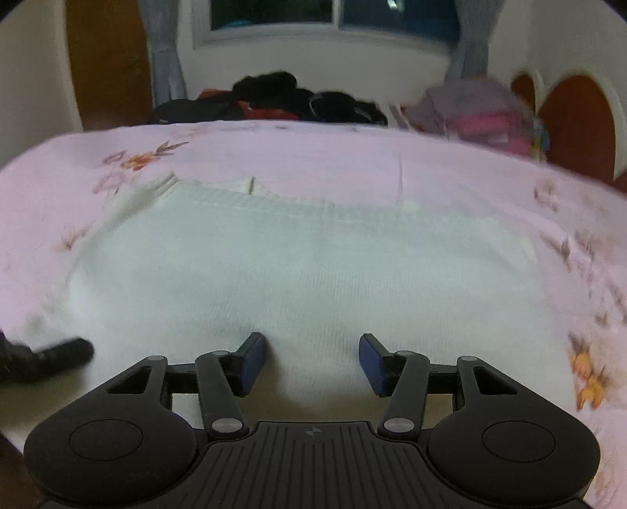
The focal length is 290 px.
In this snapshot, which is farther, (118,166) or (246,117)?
(246,117)

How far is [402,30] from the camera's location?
1.272m

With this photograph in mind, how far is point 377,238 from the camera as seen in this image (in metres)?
0.228

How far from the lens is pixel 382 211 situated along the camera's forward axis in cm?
25.4

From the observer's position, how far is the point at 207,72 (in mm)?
1496

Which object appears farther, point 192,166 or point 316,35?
point 316,35

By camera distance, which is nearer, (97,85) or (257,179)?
(257,179)

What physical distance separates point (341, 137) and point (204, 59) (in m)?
1.759

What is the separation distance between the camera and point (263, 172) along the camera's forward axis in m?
0.297

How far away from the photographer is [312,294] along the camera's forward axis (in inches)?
7.40

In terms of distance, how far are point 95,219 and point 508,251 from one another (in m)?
0.409

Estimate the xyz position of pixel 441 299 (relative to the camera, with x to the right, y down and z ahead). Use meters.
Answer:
(0.088, 0.020, 0.187)

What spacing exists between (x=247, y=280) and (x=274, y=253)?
0.031m

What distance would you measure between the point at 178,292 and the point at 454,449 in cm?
18.3

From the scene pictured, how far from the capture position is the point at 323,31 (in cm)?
132.9

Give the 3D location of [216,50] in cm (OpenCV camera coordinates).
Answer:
(-61.9, -139.8, 140.2)

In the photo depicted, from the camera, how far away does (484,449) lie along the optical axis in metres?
0.044
